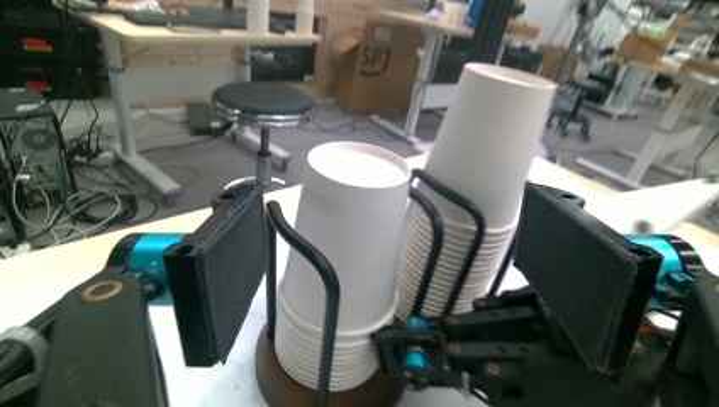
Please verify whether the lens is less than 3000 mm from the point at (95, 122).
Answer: yes
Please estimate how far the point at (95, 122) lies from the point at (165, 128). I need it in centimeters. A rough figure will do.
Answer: 32 cm
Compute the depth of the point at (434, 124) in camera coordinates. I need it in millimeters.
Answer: 2788 mm
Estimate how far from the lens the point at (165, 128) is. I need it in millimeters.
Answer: 2045 mm
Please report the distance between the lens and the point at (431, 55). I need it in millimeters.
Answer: 2239 mm
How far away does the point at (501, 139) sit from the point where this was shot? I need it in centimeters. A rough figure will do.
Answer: 21 cm
